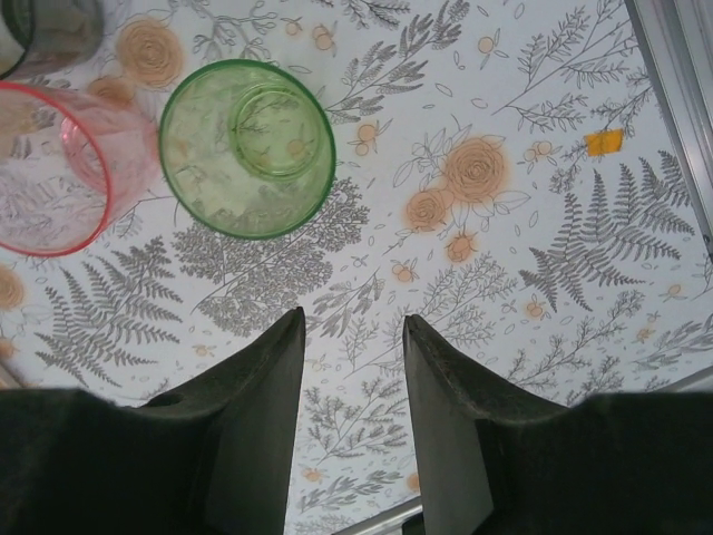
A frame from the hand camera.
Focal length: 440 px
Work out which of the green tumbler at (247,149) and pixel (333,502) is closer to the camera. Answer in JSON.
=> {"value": "green tumbler at (247,149)"}
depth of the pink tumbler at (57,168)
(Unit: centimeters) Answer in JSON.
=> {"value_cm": 29.5}
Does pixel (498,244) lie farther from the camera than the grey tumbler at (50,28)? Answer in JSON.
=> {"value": true}
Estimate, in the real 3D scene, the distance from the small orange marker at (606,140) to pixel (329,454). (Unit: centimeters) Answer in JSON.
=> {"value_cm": 33.9}
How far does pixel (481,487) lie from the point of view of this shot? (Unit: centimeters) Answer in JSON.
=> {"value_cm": 6.0}
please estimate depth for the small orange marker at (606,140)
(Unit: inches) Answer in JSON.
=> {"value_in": 11.5}
